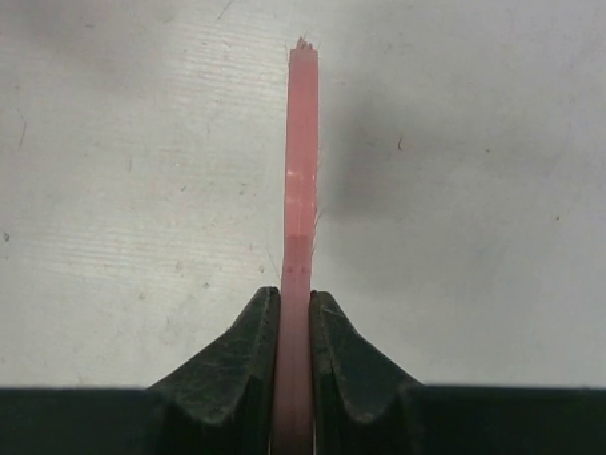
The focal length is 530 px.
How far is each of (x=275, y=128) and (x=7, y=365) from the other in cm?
24.4

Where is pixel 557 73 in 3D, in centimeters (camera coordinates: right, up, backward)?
(15.2, 9.2, -31.2)

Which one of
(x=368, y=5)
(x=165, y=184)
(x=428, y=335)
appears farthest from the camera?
(x=428, y=335)

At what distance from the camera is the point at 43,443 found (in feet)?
0.103

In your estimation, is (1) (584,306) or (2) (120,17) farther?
(1) (584,306)

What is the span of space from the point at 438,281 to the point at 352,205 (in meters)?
0.076

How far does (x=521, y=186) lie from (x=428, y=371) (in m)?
0.137

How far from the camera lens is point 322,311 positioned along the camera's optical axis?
4.65 inches

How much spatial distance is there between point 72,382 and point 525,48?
0.363 meters

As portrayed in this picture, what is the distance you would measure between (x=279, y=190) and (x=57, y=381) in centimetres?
20.2

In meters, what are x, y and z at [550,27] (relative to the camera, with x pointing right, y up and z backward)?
(0.146, 0.118, -0.306)

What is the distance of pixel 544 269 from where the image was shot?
339mm

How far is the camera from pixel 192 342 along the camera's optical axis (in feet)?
1.151

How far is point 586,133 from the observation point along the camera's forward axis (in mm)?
319

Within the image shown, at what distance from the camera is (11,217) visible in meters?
0.332

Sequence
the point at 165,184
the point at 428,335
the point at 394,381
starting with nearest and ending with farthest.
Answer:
the point at 394,381
the point at 165,184
the point at 428,335

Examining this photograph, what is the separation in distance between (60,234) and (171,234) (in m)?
0.071

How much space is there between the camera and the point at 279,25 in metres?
0.307

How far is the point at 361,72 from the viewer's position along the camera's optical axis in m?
0.313

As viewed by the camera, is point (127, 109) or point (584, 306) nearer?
point (127, 109)

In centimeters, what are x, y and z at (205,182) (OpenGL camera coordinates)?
(-6.0, 2.8, -32.8)

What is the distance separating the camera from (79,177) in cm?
32.7
